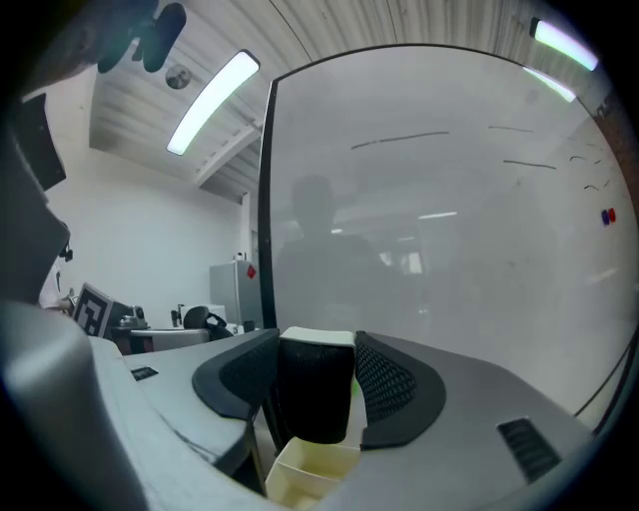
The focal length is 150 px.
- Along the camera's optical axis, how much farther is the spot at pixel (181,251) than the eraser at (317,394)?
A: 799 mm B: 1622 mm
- B
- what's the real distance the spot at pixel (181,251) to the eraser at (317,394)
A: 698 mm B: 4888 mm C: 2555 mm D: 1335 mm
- C
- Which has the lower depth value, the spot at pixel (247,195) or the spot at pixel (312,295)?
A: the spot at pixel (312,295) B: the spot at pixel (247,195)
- A
